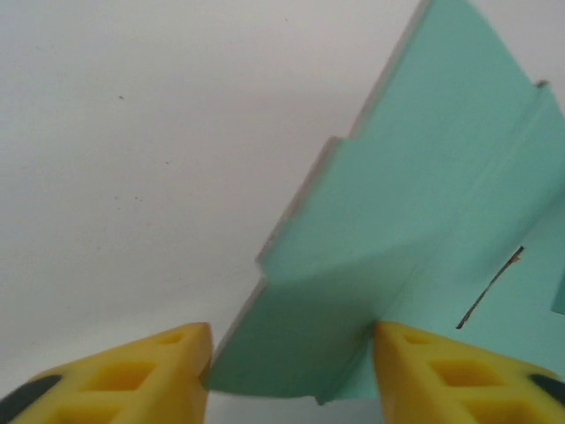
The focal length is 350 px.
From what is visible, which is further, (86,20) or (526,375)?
(86,20)

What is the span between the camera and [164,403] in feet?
0.205

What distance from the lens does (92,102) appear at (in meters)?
0.197

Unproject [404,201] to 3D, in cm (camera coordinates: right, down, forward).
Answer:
(3.0, -0.2, 8.2)

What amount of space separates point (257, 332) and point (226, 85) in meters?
0.188

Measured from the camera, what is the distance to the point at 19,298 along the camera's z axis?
6.26 inches

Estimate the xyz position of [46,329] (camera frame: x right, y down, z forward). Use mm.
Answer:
(-108, 54, 159)

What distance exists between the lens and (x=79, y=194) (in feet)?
0.591

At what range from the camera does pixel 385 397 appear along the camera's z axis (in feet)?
0.273

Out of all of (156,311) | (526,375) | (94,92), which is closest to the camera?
(526,375)

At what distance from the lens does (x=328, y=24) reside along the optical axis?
0.275 meters

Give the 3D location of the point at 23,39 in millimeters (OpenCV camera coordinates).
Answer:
(-146, -98, 196)

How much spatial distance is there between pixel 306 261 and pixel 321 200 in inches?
0.56

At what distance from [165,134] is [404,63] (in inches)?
6.71

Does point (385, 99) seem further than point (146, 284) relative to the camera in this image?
No

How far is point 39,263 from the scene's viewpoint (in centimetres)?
16.6

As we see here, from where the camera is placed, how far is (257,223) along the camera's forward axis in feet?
0.675

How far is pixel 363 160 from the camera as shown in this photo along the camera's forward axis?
72 millimetres

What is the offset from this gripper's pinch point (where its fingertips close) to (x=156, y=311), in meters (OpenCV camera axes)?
(-0.064, 0.016, 0.082)

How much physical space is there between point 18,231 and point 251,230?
4.58 inches

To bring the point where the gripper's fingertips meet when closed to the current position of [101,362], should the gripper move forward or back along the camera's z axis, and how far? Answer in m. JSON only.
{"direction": "back", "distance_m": 0.023}

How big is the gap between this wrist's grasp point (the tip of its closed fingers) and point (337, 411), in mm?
122

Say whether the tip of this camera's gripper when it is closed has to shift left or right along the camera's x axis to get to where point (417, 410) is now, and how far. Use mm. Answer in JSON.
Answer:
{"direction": "right", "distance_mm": 23}

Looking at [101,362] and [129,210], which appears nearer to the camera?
[101,362]

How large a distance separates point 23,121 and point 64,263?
0.266ft

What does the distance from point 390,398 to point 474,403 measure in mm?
26

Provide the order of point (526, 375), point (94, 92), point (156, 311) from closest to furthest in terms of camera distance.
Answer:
point (526, 375)
point (156, 311)
point (94, 92)
